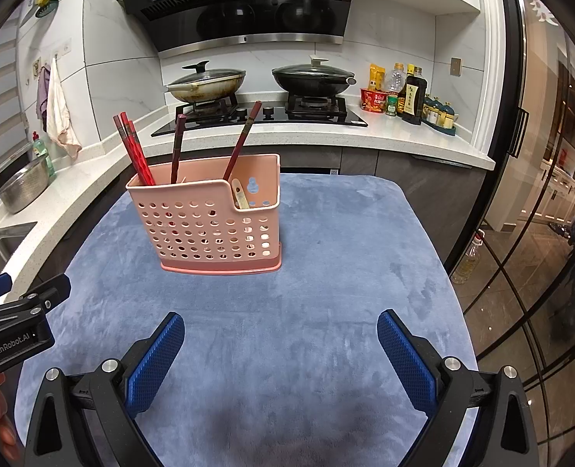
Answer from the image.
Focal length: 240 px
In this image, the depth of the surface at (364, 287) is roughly 30.8 cm.
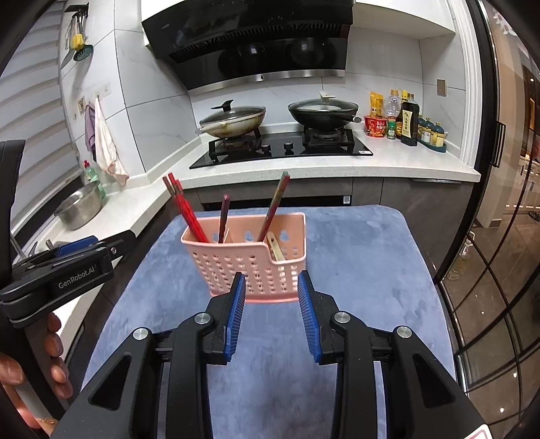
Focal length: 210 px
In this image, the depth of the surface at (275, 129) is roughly 112.4 cm.
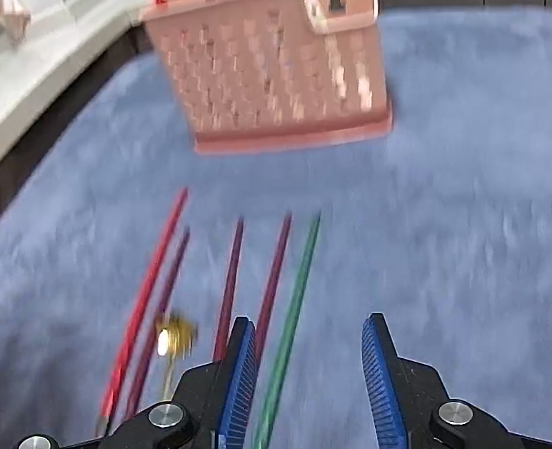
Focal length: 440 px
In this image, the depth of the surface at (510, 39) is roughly 43.2 cm.
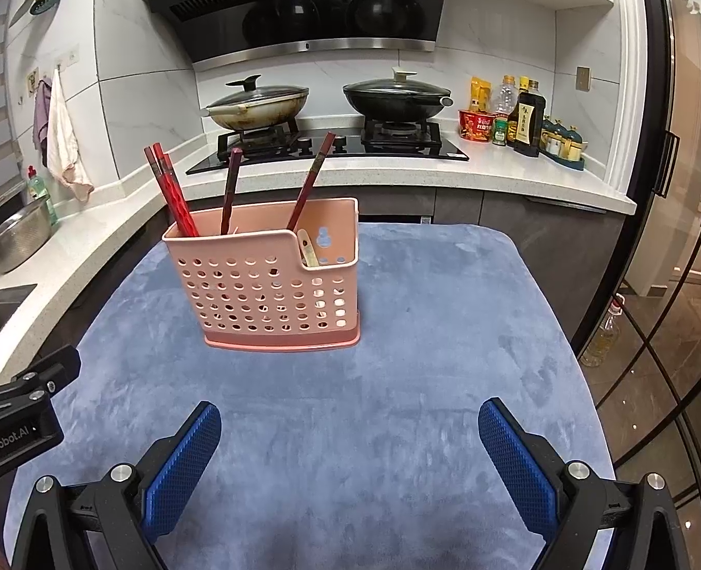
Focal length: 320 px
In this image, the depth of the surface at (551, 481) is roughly 5.8 cm.
